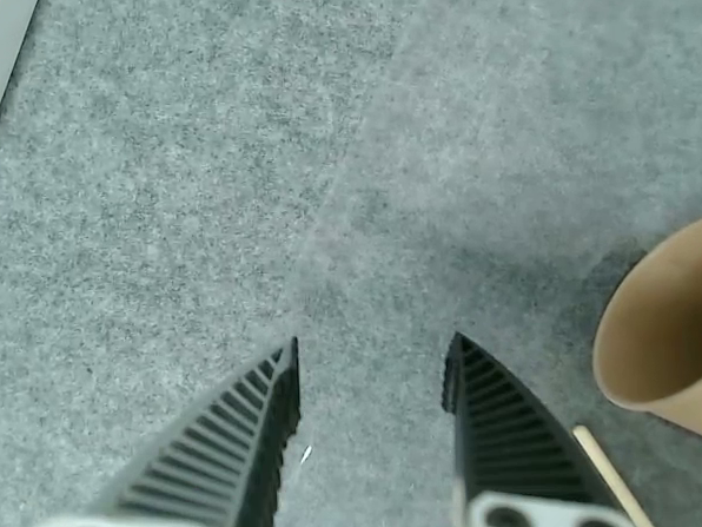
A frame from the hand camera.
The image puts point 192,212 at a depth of 23 cm.
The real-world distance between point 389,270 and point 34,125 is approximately 17 cm.
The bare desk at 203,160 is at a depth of 23 cm.
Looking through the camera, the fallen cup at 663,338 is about 21 cm away.
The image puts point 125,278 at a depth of 23 cm.
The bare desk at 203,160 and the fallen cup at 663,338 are 20 cm apart.
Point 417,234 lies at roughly 23 cm from the camera.
